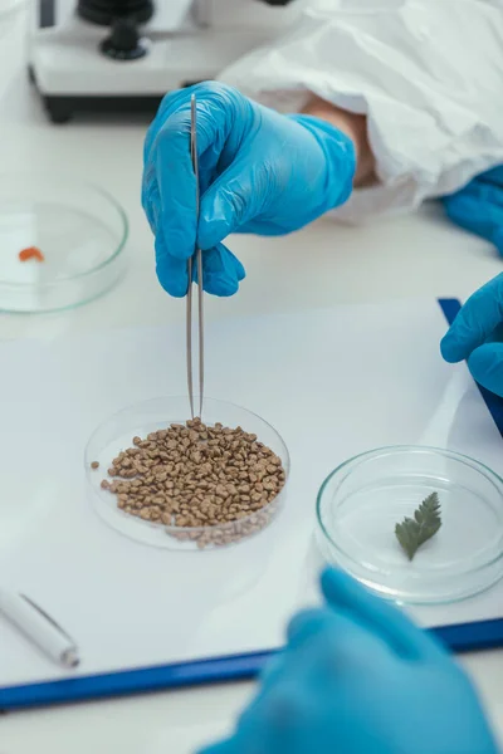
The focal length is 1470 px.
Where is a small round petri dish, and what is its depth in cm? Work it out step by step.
Position in the image: (157, 421)
Edges: (84, 456), (286, 486)
Size in the image = √((286 - 84)² + (486 - 456)²) = 204 px
Physical size ≈ 8.9 cm
Depth = focal length × physical size / size in the image = 1470 × 8.9 / 204 = 64.1 cm
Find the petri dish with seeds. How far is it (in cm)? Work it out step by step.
Position in the image: (187, 474)
Edges: (87, 469), (286, 479)
Size in the image = √((286 - 87)² + (479 - 469)²) = 199 px
Physical size ≈ 8.5 cm
Depth = focal length × physical size / size in the image = 1470 × 8.5 / 199 = 62.8 cm
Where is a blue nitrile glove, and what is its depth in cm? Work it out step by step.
Position in the image: (235, 180)
Edges: (150, 223), (336, 130)
Size in the image = √((336 - 150)² + (223 - 130)²) = 208 px
Physical size ≈ 9.8 cm
Depth = focal length × physical size / size in the image = 1470 × 9.8 / 208 = 69.3 cm
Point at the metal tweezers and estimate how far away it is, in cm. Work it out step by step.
Position in the image: (199, 280)
Edges: (194, 94), (194, 416)
Size in the image = 416 - 94 = 322 px
Physical size ≈ 14.5 cm
Depth = focal length × physical size / size in the image = 1470 × 14.5 / 322 = 66.2 cm
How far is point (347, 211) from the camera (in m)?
0.808
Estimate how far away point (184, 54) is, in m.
0.875
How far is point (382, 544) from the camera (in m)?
0.604
